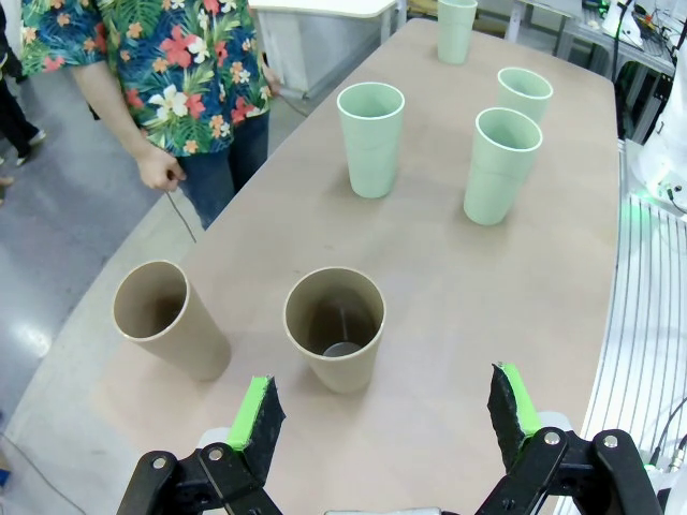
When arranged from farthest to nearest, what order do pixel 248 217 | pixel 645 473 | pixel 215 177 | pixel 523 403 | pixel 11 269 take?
1. pixel 11 269
2. pixel 215 177
3. pixel 248 217
4. pixel 523 403
5. pixel 645 473

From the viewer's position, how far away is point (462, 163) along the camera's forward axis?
62.8 centimetres

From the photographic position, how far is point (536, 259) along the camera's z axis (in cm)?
52.0

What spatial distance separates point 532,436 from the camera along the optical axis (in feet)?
0.300

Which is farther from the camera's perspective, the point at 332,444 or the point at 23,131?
the point at 23,131

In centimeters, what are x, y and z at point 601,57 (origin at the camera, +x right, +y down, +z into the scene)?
(167.9, -136.6, 190.3)

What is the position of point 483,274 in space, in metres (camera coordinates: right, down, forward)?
(0.188, 0.013, 0.513)

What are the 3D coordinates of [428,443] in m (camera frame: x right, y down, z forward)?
(0.092, 0.201, 0.399)

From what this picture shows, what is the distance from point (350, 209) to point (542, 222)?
0.302 meters

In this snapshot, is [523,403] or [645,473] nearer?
[645,473]

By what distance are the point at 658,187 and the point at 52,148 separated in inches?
137.00

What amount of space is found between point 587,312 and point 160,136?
0.821 meters

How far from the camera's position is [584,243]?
53.1 cm

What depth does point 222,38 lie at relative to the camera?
0.647 metres

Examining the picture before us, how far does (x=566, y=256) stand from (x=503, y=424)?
0.499 metres

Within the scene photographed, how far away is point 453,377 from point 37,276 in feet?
7.207

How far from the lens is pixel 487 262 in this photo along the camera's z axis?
522 mm

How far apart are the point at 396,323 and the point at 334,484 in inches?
8.27

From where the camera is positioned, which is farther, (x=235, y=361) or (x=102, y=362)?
(x=102, y=362)

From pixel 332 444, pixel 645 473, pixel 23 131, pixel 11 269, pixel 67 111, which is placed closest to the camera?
pixel 645 473

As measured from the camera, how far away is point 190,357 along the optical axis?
37.4cm

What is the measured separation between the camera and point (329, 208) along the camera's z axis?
588mm

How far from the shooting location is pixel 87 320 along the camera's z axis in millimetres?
1504
